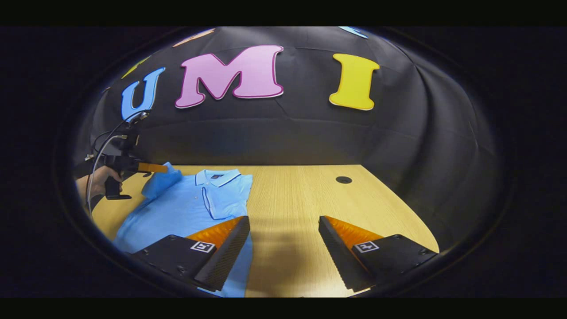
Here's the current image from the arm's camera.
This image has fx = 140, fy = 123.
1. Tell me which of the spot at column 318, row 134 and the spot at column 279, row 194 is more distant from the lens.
the spot at column 318, row 134
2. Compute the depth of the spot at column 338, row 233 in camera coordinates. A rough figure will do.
10 cm
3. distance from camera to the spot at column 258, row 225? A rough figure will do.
26 cm
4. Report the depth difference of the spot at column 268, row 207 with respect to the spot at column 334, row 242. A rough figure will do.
22 cm
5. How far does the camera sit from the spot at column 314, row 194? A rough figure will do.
36 cm
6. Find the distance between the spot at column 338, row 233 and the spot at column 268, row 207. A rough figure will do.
24 cm
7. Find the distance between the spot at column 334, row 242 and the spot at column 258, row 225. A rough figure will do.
20 cm
